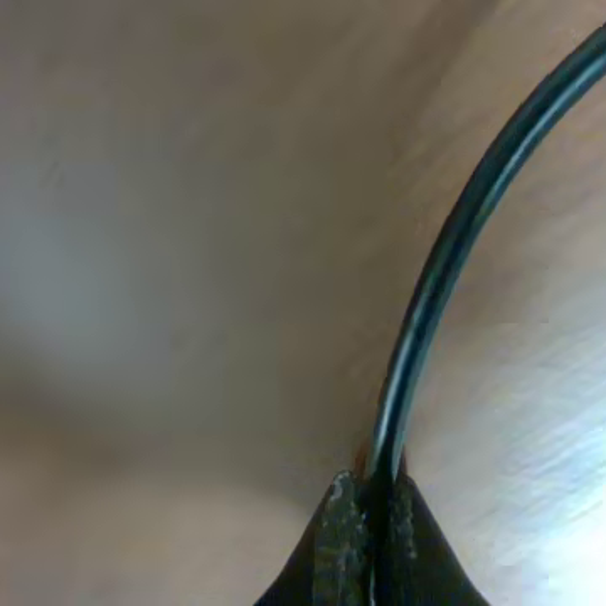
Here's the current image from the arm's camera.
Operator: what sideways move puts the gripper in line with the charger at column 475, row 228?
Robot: right: 1.4 centimeters
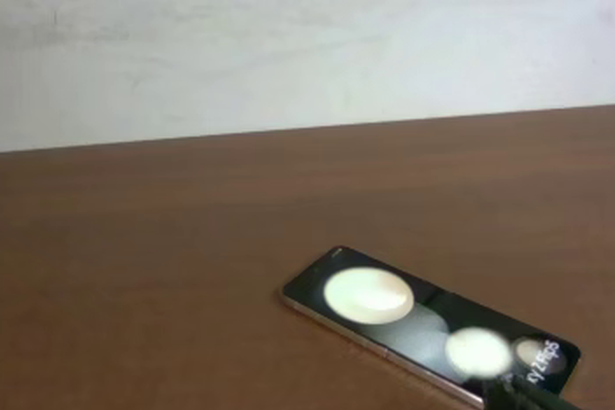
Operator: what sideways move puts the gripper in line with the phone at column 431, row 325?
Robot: right: 12.2 centimeters
